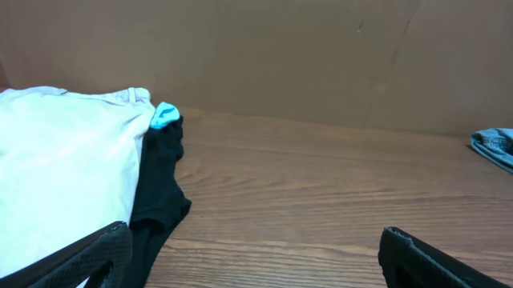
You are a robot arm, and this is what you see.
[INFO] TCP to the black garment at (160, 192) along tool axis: 19cm.
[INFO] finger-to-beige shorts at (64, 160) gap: 30cm.
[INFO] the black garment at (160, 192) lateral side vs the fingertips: Left.
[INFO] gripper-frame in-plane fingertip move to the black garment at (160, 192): Left by 12cm / down by 12cm.
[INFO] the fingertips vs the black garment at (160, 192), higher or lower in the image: Lower.
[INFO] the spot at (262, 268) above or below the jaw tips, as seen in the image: Below.
